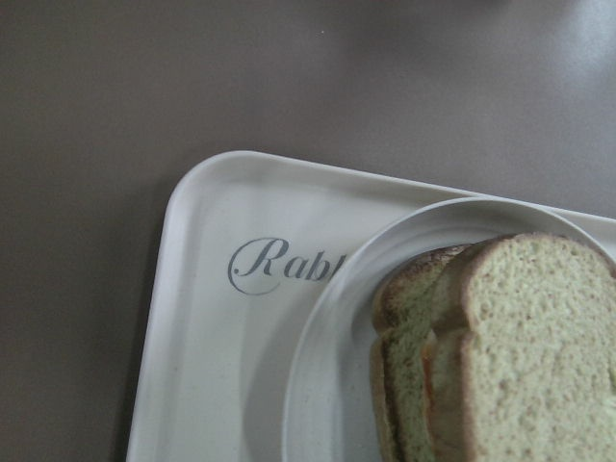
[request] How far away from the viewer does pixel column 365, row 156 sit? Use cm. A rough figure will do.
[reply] about 23 centimeters
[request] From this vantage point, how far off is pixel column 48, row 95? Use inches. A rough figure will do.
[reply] about 8 inches
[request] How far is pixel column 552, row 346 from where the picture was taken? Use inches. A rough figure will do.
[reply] about 6 inches
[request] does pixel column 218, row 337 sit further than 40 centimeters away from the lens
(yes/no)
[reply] no
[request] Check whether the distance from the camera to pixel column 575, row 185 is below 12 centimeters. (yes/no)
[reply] no
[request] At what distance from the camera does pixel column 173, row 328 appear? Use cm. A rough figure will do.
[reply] about 19 centimeters
